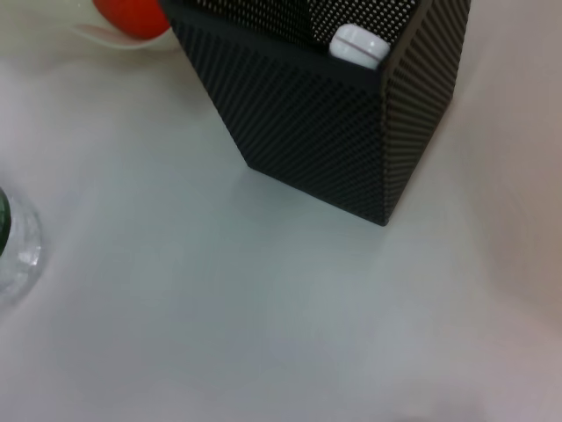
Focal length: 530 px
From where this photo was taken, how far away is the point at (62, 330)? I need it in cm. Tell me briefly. About 24 centimeters.
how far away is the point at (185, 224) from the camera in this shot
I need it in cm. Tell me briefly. Around 25 centimeters.
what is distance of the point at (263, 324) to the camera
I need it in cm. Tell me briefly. Estimated at 22 centimeters.
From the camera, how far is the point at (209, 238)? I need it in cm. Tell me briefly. It's 24 centimeters away.
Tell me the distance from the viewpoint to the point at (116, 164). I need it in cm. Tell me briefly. 27 centimeters, roughly.
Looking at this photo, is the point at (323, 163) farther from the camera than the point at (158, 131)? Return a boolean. False
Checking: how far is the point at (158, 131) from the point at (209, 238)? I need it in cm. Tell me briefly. 7 centimeters or so.
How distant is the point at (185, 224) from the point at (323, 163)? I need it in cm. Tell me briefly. Straight line: 8 centimeters.
